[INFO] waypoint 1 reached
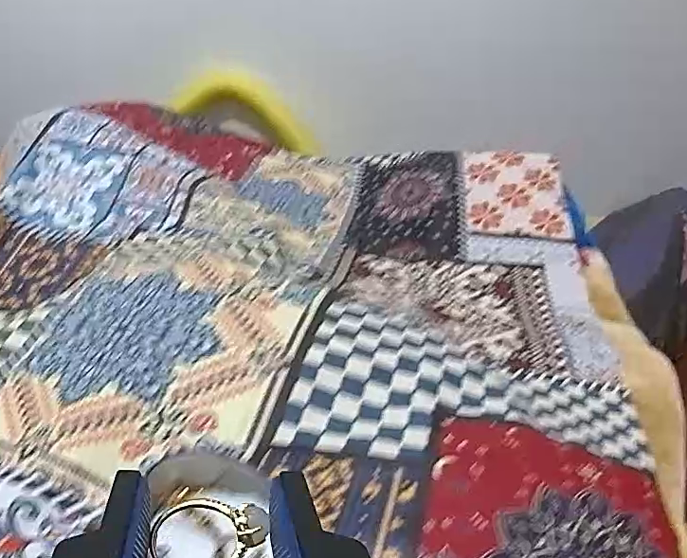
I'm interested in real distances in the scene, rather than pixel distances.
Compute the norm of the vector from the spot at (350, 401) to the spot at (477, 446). 3.1 inches
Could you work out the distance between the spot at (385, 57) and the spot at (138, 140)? 32.6 inches
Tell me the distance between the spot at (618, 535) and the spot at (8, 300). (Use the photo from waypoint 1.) 20.6 inches
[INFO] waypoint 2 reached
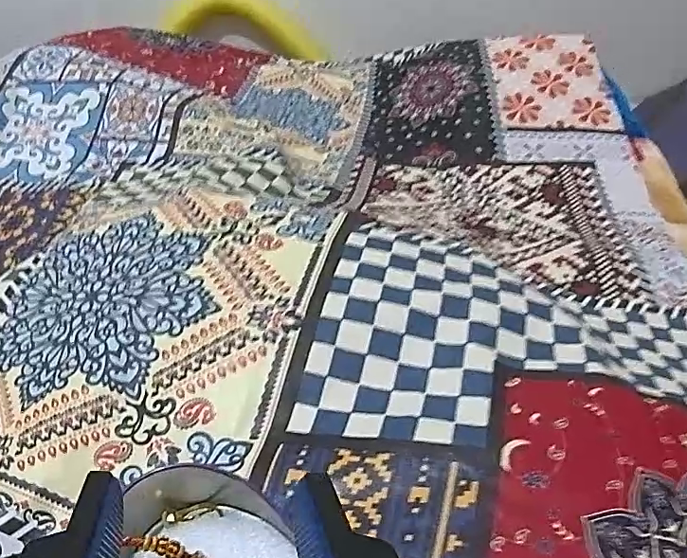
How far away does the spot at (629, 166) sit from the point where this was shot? 19.3 inches
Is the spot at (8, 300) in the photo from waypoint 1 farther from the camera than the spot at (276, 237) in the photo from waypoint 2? Yes
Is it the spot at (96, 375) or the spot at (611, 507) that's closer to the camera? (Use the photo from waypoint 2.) The spot at (611, 507)
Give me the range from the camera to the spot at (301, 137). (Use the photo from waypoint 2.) 22.2 inches
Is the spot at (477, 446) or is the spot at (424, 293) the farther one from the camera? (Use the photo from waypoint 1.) The spot at (424, 293)
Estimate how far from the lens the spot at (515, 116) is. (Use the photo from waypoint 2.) 21.6 inches
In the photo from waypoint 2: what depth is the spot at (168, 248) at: 12.1 inches
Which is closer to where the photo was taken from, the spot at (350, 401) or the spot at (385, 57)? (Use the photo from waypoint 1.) The spot at (350, 401)
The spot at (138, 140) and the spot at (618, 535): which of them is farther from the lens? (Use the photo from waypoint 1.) The spot at (138, 140)
